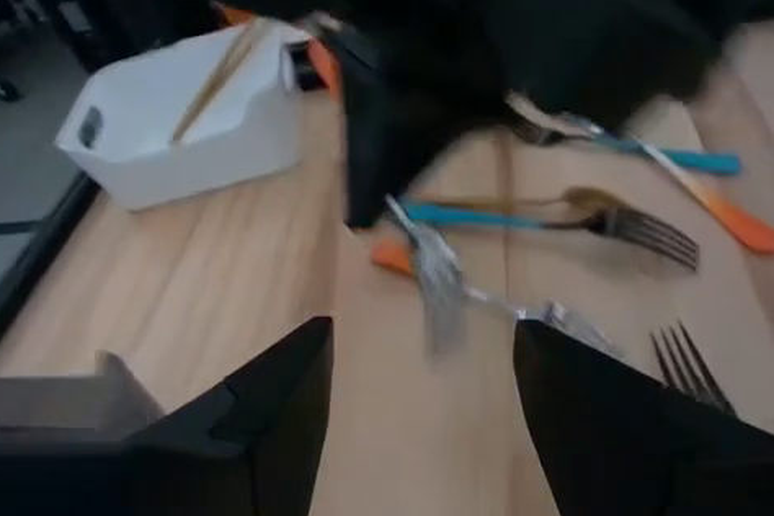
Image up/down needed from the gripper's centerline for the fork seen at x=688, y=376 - down
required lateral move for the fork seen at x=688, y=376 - right
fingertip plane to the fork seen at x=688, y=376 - 0.13 meters
